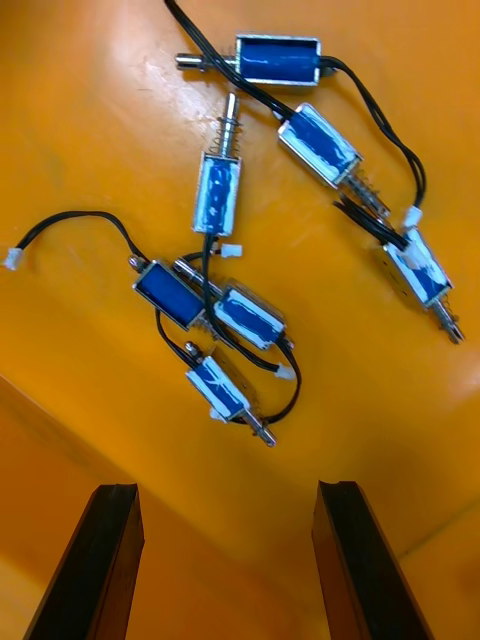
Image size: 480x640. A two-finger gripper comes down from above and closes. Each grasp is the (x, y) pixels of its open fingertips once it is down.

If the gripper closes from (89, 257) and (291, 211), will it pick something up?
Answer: Yes

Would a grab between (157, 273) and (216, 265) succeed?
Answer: No

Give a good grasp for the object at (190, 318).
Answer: [[119, 292], [263, 257]]

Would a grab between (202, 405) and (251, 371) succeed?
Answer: Yes

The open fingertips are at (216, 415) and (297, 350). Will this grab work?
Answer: No

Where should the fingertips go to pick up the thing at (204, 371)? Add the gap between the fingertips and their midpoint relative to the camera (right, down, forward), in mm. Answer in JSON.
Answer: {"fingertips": [[191, 406], [255, 360]], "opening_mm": 38, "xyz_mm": [-4, 34, 181]}

